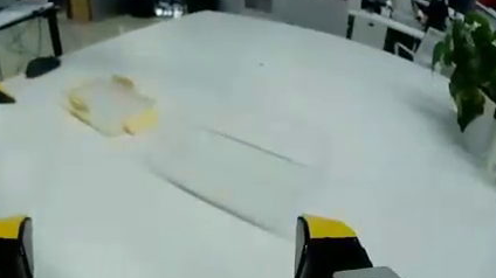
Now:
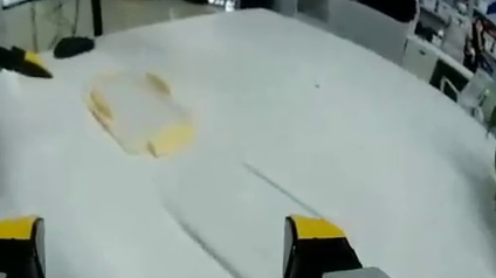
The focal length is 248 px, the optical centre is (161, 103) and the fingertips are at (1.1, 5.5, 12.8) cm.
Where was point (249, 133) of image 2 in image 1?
[211, 108]
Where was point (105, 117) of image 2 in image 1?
[83, 113]
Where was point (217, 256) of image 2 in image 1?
[202, 197]
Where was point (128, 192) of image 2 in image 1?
[114, 164]
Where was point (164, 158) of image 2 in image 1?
[139, 135]
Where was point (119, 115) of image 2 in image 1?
[95, 109]
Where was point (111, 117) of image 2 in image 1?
[89, 112]
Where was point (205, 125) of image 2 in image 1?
[170, 107]
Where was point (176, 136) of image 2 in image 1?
[146, 119]
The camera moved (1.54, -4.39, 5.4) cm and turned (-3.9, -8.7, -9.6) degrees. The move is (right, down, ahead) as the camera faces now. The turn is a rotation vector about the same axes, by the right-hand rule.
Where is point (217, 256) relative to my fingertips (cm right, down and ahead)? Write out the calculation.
Match in image 1: (202, 197)
Lens distortion: too large to triangulate
Depth by eye: about 18.4 cm
Right of the camera: about 4.9 cm
Down from the camera: about 13.5 cm
From the fingertips = (right, down, depth) - fingertips = (4.9, 13.5, 18.4) - (1.1, 5.5, 12.8) = (3.8, 8.0, 5.6) cm
Between the fingers? no
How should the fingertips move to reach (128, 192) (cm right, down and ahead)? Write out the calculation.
Match in image 1: (114, 164)
Lens distortion: small
Corrected for the turn = (114, 164) rotated by (3.9, 8.7, 9.6) degrees = (145, 140)
Shift in y = 140 - 192 = -52 px
Pixels from centre = 140 - 103 = 37 px
Depth = (focal length * move down - pixels from centre * move ahead) / shift = (248 * (-4.39) - 37 * 5.4) / (-52) = (-1088.72 - 199.8) / (-52) = -1288.52 / (-52) = 24.8 cm
Right of the camera: about -3.5 cm
Down from the camera: about 9.4 cm
From the fingertips = (right, down, depth) - fingertips = (-3.5, 9.4, 24.8) - (1.1, 5.5, 12.8) = (-4.6, 3.9, 12.0) cm
Between the fingers? no
